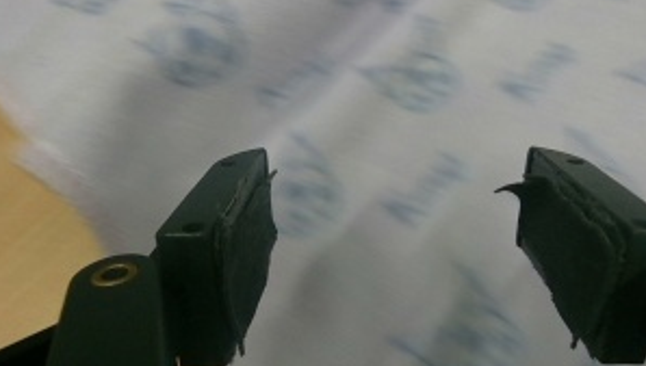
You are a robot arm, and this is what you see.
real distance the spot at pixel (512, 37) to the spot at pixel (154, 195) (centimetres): 14.1
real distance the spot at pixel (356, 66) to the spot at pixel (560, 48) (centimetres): 7.6
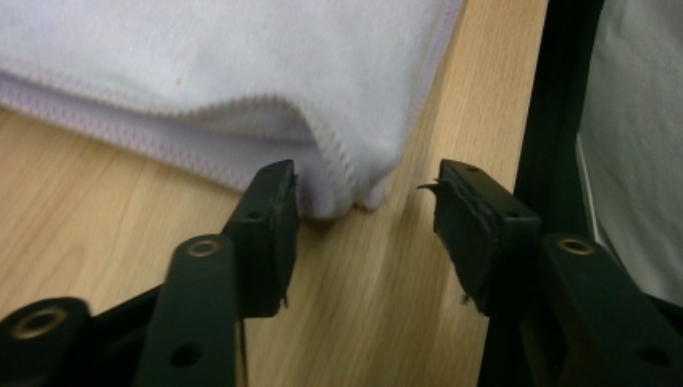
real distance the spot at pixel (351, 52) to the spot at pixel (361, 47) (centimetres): 0.4
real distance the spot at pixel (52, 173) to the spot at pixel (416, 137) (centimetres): 12.6
